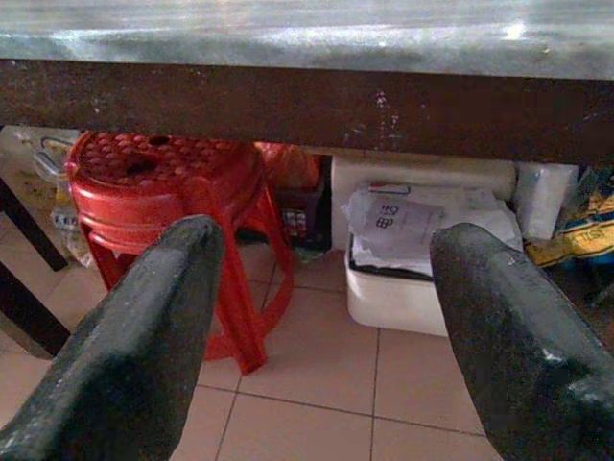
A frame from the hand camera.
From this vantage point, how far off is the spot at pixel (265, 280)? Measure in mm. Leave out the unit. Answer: 952
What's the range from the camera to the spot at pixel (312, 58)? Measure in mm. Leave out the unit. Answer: 222
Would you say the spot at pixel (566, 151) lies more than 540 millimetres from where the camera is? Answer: nope
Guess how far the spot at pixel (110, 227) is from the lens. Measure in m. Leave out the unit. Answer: 0.563
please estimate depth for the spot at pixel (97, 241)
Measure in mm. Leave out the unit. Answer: 599
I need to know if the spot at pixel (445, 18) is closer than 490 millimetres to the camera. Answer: yep
